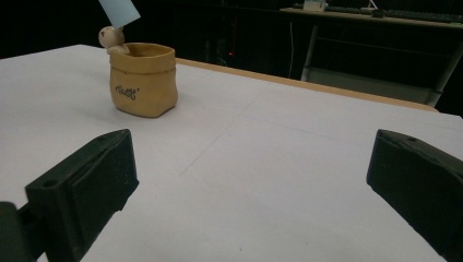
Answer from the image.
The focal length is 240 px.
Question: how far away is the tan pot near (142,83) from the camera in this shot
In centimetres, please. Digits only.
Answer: 27.4

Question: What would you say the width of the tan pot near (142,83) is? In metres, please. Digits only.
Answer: 0.077

